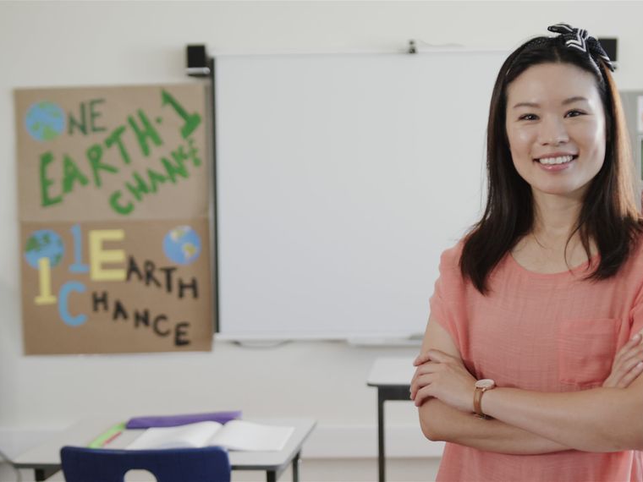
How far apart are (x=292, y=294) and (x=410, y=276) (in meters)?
0.52

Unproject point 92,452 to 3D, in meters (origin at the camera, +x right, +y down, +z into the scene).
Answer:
(-0.51, 0.47, 1.85)

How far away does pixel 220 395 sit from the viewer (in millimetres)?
3659

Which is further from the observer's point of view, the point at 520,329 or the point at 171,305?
the point at 171,305

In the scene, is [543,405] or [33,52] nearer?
[543,405]

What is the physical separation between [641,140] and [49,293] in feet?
8.82

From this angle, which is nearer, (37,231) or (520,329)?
(520,329)

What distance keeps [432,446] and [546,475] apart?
246 centimetres

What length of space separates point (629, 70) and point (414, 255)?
4.03ft

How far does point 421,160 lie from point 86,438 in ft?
5.99

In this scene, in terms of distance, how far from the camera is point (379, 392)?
267 cm

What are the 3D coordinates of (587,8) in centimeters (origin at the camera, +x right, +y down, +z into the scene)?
(115, -100, 348)

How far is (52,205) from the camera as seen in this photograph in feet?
12.1

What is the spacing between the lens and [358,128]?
355 cm

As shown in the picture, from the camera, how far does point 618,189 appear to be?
3.78 feet

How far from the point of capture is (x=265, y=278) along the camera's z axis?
359 centimetres

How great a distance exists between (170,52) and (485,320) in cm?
278

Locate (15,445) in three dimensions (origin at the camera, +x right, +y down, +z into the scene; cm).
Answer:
(-136, 91, 371)

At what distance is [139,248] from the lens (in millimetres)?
3657

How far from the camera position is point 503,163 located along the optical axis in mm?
1225

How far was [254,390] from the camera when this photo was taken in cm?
365
